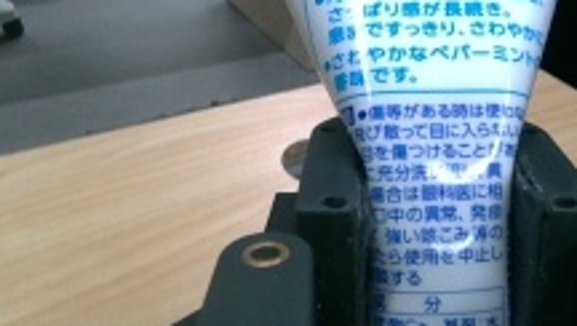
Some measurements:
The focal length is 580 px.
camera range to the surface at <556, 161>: 0.085 m.
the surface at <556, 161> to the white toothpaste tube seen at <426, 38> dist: 0.028 m.
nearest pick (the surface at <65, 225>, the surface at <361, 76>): The surface at <361, 76>.
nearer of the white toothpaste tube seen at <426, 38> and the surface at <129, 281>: The white toothpaste tube seen at <426, 38>.
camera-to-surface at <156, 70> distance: 1.518 m.
